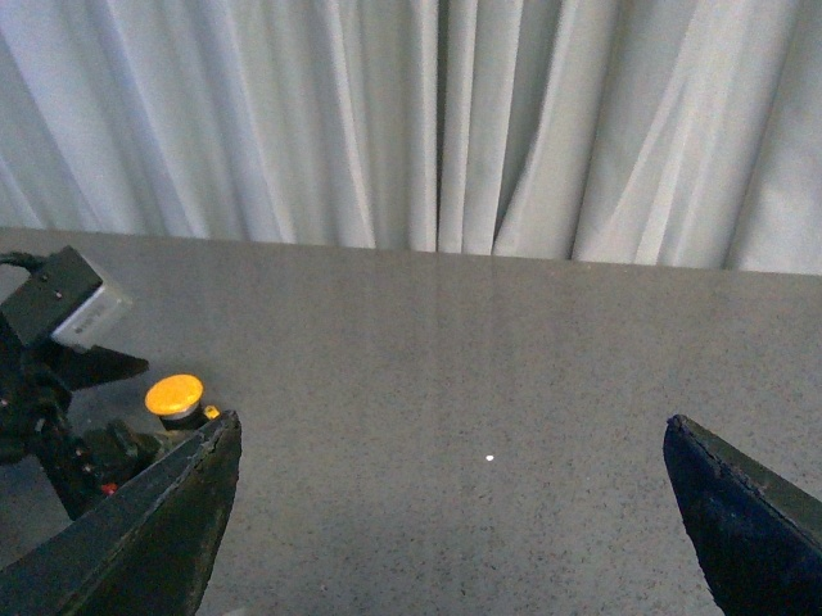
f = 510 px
Query: Where is the yellow button at 177,392 left-right relative to the gripper fingers, and how far?
Result: 17 cm to the left
Query: how far ahead along the gripper direction is the yellow button at 177,392
Result: 21 cm
